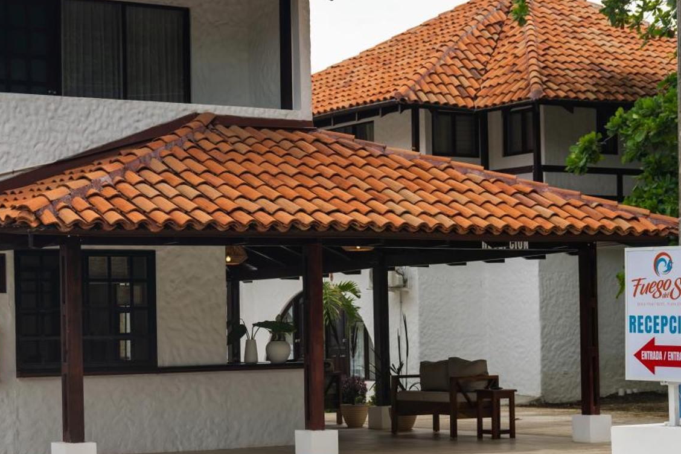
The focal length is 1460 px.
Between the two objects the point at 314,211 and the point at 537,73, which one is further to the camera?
the point at 537,73

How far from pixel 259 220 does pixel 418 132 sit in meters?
12.5

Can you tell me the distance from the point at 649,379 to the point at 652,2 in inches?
568

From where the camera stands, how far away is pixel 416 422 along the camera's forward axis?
22549 millimetres

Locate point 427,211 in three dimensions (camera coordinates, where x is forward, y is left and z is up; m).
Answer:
(15.78, -0.95, 0.17)

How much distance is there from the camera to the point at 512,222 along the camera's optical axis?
52.7 ft

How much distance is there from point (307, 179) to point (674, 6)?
10.7 m

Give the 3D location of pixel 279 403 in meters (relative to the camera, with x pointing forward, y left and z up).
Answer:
(17.83, 0.75, -2.16)

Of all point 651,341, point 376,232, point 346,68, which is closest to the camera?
point 651,341

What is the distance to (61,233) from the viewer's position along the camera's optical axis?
13.5 metres

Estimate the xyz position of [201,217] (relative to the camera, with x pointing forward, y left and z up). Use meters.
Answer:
(14.13, 1.34, 0.09)

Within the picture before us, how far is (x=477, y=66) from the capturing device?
28.1 m

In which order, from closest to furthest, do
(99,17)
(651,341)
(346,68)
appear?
(651,341) → (99,17) → (346,68)

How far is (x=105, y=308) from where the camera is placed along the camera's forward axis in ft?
55.9

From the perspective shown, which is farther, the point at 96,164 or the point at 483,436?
the point at 483,436

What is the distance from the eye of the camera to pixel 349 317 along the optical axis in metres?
27.4

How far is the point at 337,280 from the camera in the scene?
30.3m

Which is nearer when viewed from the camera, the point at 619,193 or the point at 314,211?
the point at 314,211

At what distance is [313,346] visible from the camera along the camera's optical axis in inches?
607

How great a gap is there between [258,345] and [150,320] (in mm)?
11583

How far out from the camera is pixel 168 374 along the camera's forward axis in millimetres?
17046

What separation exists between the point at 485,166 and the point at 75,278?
14.0 m

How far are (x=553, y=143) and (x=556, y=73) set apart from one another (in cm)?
127
